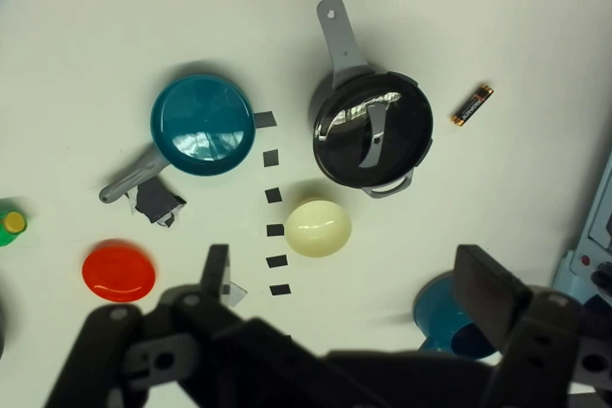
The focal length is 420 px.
### Suppose the grey bar is moved to where the battery at (x=472, y=104) now sits. Which way does it go in the image, right or left?
right

### In this frame rotated by 180 degrees, is the battery at (x=472, y=104) to the left or right of the grey bar?
left

### If the photo were a map with north at the top, would the flat grey handle be north of the battery at (x=472, y=104)?
yes

